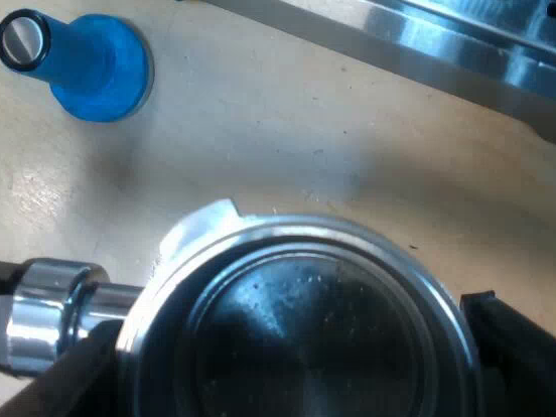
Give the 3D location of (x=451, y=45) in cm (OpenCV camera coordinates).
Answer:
(6.1, -5.7, 21.8)

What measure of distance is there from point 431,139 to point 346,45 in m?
0.06

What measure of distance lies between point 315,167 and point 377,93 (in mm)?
43

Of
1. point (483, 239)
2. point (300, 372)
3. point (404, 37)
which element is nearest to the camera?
point (300, 372)

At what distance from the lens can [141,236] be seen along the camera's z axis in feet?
1.00

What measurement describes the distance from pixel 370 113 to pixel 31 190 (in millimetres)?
174

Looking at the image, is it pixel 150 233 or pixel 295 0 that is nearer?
pixel 295 0

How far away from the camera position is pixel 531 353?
90mm

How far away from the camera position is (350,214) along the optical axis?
0.28m

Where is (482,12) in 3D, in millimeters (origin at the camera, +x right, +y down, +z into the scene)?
(71, -67, 213)

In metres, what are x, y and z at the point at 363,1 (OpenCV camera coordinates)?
(0.031, -0.075, 0.224)

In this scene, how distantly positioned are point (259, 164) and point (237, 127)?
0.02 m

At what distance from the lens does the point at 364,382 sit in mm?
107

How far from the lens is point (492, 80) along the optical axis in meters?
0.22

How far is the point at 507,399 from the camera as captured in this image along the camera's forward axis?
9.7 centimetres

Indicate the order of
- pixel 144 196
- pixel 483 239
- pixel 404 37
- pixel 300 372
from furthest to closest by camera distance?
pixel 144 196 → pixel 483 239 → pixel 404 37 → pixel 300 372

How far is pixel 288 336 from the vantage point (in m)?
0.11

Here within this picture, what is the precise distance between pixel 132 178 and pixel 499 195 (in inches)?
6.76

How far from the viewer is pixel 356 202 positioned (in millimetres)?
281

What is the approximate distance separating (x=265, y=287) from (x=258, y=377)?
0.052 ft

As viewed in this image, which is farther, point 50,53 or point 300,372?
point 50,53

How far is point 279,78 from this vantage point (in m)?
0.29
